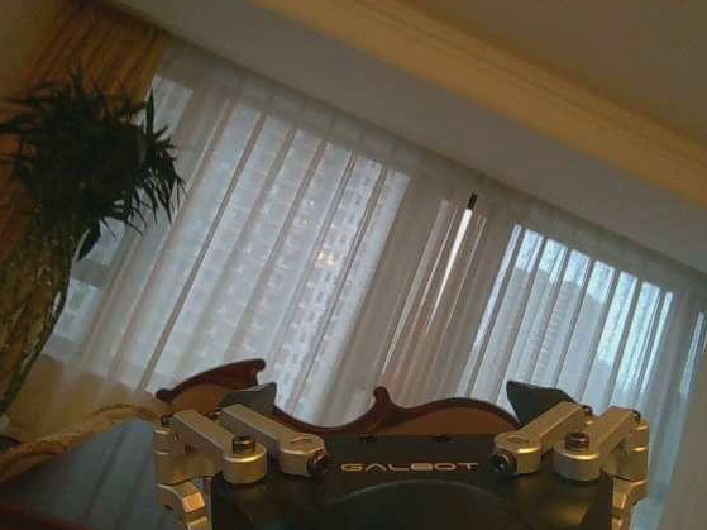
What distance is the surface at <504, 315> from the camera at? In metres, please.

It's about 2.88 metres away.

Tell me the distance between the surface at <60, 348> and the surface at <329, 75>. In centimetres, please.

~194 centimetres

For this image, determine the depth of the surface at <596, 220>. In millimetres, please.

About 2661 millimetres.

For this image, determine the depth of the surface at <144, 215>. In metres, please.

Looks like 2.64 metres.

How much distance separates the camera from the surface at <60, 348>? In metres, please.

Its depth is about 2.57 metres.

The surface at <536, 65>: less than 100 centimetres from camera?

no

